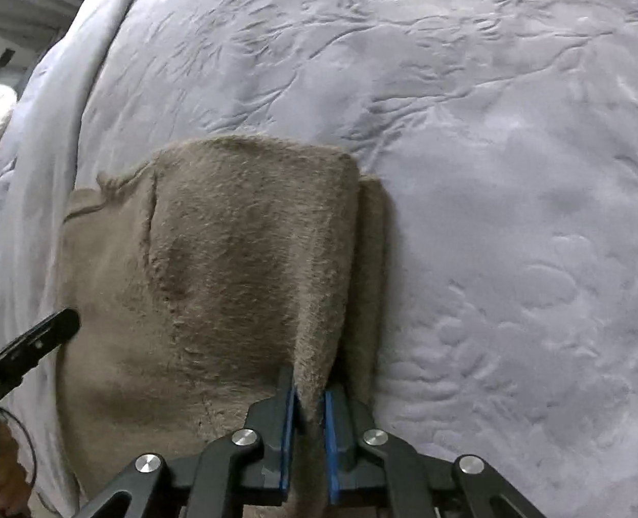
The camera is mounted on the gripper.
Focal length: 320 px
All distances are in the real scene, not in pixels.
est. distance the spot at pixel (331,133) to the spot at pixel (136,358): 0.145 metres
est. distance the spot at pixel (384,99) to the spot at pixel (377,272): 0.085 metres
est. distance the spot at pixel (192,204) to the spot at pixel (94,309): 0.097 metres
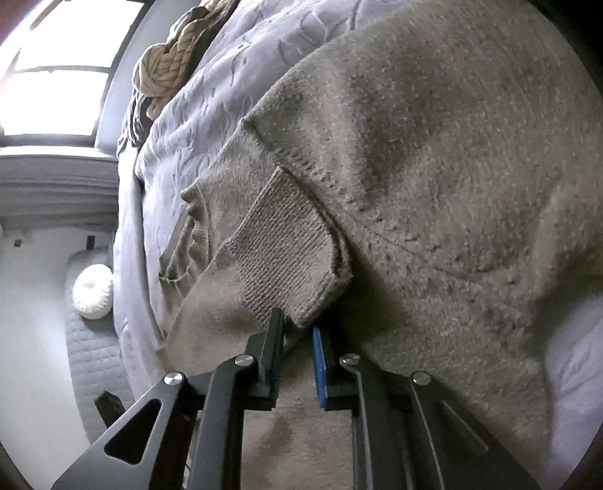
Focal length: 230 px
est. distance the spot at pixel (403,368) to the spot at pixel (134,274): 0.566 metres
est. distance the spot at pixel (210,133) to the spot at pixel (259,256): 0.138 metres
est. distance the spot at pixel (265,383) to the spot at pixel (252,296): 0.071 metres
